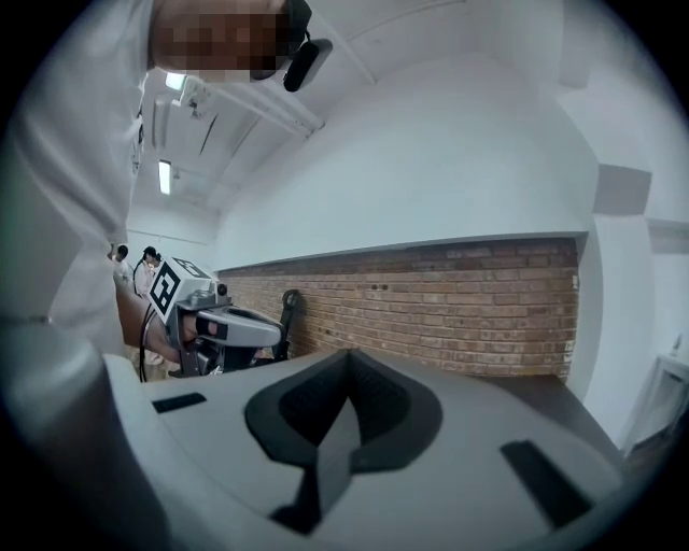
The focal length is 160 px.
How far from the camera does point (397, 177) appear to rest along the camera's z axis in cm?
83.1

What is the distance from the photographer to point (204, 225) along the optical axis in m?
3.554

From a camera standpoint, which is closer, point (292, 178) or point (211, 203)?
point (292, 178)

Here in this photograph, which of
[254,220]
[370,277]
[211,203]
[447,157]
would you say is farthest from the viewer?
[211,203]

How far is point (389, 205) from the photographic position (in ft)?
2.799

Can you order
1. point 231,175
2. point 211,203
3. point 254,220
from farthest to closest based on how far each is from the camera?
point 211,203
point 231,175
point 254,220

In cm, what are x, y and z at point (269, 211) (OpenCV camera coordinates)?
(-90.7, -69.7, 172.8)

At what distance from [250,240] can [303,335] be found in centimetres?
149.1

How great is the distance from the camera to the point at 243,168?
2310 millimetres

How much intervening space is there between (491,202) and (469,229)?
0.166 meters

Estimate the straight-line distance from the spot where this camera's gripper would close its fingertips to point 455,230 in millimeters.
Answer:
767

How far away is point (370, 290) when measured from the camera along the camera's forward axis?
3.377ft

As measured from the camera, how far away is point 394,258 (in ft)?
3.132

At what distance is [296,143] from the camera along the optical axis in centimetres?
161.0

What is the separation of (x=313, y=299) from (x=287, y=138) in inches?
85.73

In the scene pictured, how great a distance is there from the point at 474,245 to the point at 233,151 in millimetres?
3260

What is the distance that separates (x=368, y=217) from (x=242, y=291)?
2.429 meters

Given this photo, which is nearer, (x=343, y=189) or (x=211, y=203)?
(x=343, y=189)

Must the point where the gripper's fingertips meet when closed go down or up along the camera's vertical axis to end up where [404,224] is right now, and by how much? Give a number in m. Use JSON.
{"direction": "up", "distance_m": 0.294}

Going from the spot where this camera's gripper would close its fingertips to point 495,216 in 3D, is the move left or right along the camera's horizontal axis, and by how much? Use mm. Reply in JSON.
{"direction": "right", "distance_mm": 647}

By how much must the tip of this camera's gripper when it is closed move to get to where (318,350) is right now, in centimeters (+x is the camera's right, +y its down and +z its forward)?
(-23.6, 60.3, 115.0)

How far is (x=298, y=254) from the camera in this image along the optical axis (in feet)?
4.221

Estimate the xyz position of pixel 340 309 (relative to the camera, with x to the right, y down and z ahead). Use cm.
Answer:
(-4.9, 27.7, 115.7)

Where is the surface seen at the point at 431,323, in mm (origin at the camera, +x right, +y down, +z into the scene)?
(446, 279, 790)

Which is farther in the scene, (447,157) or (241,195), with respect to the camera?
(241,195)

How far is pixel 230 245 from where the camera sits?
2.620 meters

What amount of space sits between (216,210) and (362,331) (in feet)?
17.044
